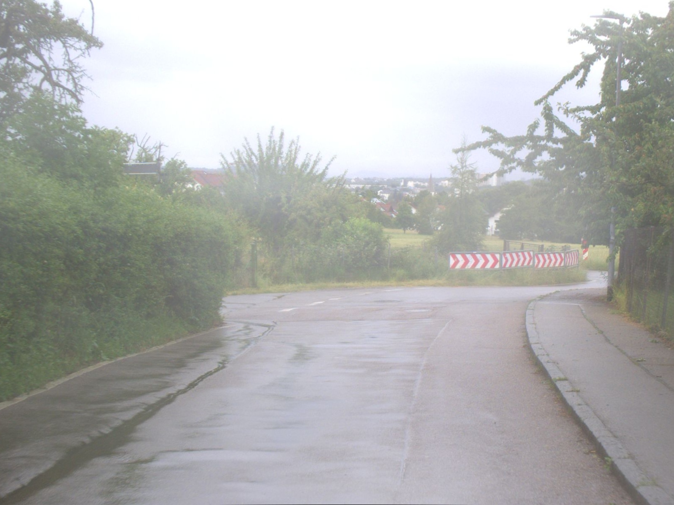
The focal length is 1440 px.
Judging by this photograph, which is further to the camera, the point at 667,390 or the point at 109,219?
the point at 109,219

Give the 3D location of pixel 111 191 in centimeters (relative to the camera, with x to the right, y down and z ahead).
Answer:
(-257, -69, 1646)

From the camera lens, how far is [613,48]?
32.9 metres

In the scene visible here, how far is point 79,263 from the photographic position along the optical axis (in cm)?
1506

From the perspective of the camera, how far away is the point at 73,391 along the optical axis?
43.3 feet

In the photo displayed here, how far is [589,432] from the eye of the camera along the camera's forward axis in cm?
1092

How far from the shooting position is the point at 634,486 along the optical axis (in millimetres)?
8256

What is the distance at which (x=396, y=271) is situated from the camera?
166ft

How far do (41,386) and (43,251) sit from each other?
121 cm

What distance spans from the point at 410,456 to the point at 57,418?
296cm

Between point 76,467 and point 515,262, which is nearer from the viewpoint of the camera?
point 76,467

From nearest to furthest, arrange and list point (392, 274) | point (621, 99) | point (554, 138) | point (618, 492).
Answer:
point (618, 492) < point (621, 99) < point (554, 138) < point (392, 274)

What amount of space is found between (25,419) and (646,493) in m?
5.13

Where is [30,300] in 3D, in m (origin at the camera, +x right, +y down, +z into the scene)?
(-2.73, 0.43, 12.86)

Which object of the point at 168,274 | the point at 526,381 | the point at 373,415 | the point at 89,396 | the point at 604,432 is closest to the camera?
the point at 604,432

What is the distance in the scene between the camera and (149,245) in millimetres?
17704

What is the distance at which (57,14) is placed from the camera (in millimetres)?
20595

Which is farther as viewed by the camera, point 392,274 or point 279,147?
point 279,147

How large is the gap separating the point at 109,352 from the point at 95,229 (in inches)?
60.4

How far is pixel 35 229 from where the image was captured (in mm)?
12149

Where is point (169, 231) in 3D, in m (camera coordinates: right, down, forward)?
(-2.15, -0.27, 18.48)

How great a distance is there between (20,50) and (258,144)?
49679 mm

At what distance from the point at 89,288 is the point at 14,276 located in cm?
332
